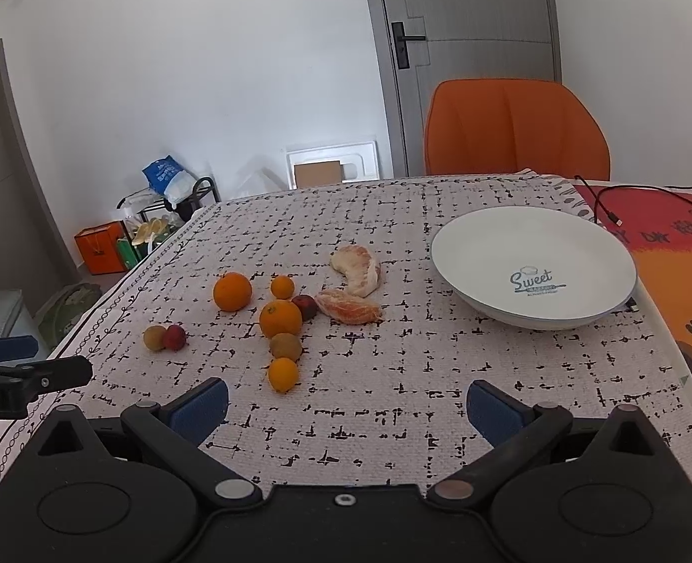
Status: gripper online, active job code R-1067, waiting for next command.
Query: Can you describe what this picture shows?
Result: A robot gripper faces a table covered with a patterned cloth, with several small round fruits, some peeled citrus pieces and a white dish on it.
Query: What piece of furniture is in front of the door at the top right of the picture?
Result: an orange chair
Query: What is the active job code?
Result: R-1067
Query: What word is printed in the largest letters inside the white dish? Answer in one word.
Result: Sweet
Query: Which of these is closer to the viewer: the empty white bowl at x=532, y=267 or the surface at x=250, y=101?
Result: The empty white bowl at x=532, y=267 is in front.
